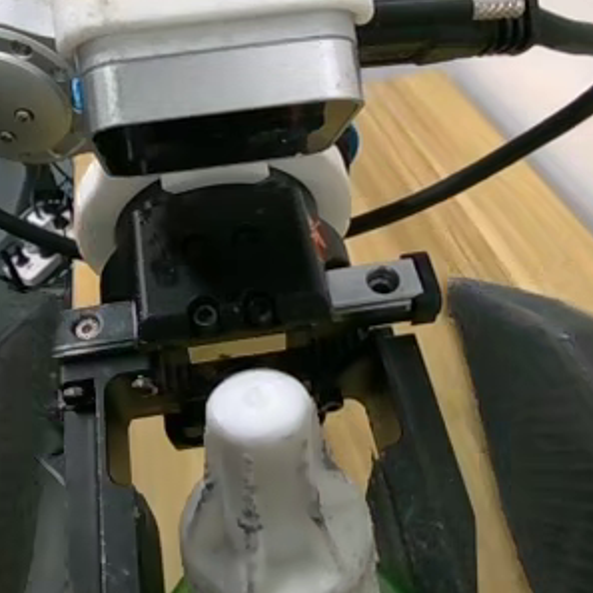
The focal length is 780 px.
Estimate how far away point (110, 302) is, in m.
0.17
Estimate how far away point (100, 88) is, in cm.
11.0
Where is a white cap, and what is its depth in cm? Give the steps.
Position in the image: (278, 528)
Opposite edges: (182, 543), (371, 520)
Size in the image = sqrt((371 - 182)^2 + (543 - 520)^2) = 190 px
Real size ≈ 2.5 cm
Distance from the camera = focal length * real size / size in the image = 780 * 2.5 / 190 = 10.3 cm
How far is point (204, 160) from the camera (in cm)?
12.9
